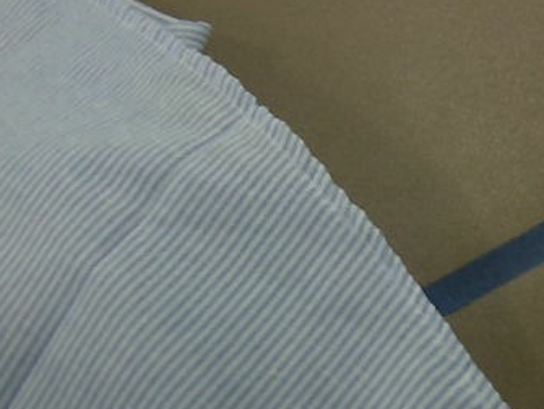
The range from the camera to the point at (442, 135) is 8.1 in.
Relative to the camera, the point at (502, 335) sits at a depth of 6.8 in.
The depth of the point at (496, 228) is 7.3 in.
In this image, the depth of the point at (30, 62) is roughly 10.5 in.
Comparing the point at (132, 132) with the point at (150, 20), the object at greater depth is the point at (150, 20).
The 3D distance between the point at (442, 135) and the point at (496, 228) comes to 1.3 in.
In camera coordinates, the point at (184, 2) has a depth of 10.6 in.
The Euclidean distance from the point at (132, 132) to the point at (150, 20) measures 2.1 in.
